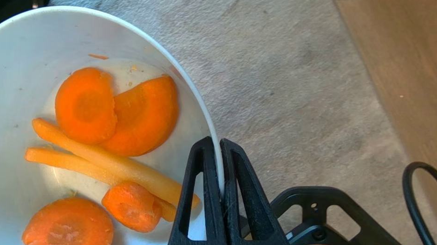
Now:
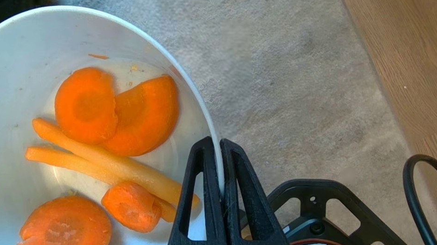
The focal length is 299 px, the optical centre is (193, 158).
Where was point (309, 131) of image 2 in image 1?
[308, 140]
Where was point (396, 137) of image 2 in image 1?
[394, 145]
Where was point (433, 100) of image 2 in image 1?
[429, 108]
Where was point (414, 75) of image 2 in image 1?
[410, 84]
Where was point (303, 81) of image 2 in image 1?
[302, 91]
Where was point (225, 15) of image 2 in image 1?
[225, 27]
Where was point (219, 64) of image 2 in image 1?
[220, 75]
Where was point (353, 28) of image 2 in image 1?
[350, 39]
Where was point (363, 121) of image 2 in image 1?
[362, 129]
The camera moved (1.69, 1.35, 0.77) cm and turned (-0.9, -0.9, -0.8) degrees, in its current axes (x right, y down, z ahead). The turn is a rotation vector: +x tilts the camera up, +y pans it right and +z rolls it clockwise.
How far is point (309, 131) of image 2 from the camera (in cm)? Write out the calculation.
In image 1: (308, 140)
Lens distortion: small
Without the rotation = (308, 140) rotated by (0.9, 0.9, 0.8) degrees = (314, 137)
Disparity in y = 137 - 131 = 6 px, too small to triangulate
Estimated depth ≈ 73.0 cm
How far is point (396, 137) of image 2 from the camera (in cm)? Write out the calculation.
In image 1: (394, 145)
Lens distortion: small
Without the rotation = (394, 145) rotated by (0.9, 0.9, 0.8) degrees = (401, 143)
Disparity in y = 143 - 137 = 6 px, too small to triangulate
Estimated depth ≈ 71.6 cm
